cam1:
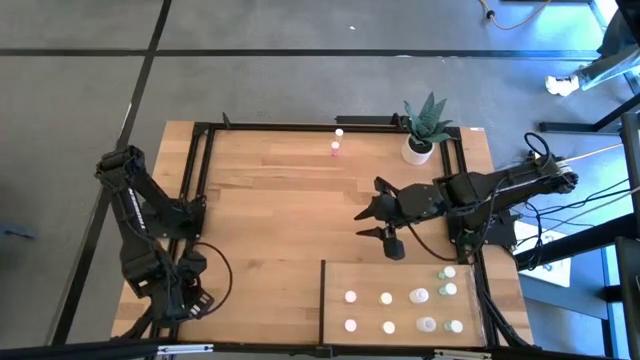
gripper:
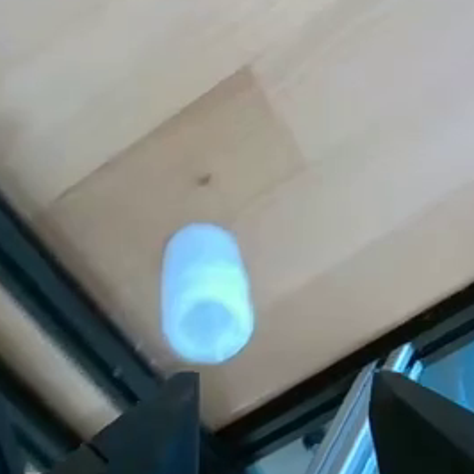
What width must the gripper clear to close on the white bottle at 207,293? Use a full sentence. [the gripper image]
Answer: The true width of the white bottle at 207,293 is 3.2cm.
